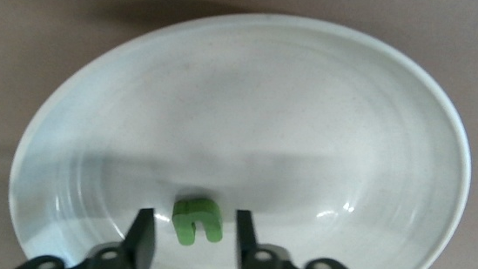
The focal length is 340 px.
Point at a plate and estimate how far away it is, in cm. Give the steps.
Position in the image: (295, 120)
Endpoints: (10, 181), (467, 144)
Size in pixels = √((467 − 10)² + (181 − 144)²) = 458 px
Physical size ≈ 18.8 cm
Distance = focal length × physical size / size in pixels = 340 × 18.8 / 458 = 14.0 cm
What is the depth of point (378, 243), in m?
0.182
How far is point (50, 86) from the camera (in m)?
0.144
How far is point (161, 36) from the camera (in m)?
0.113
